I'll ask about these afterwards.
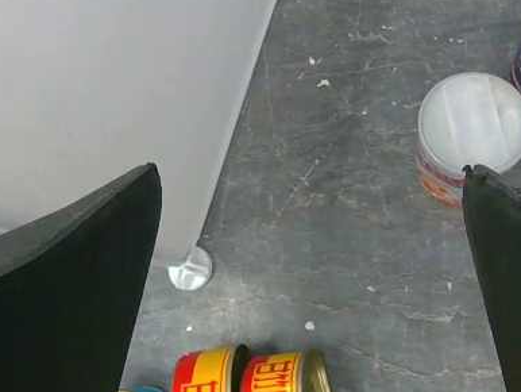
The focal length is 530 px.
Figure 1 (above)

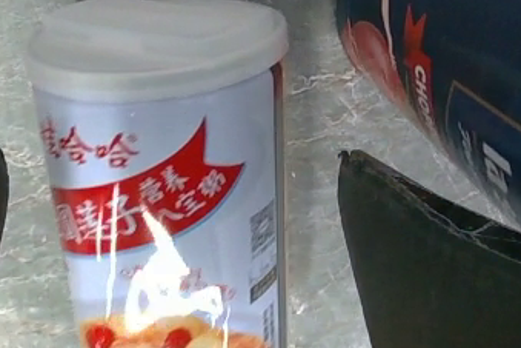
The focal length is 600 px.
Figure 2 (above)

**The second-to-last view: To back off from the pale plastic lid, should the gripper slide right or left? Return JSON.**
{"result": "left"}

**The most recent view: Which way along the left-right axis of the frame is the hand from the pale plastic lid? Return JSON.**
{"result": "right"}

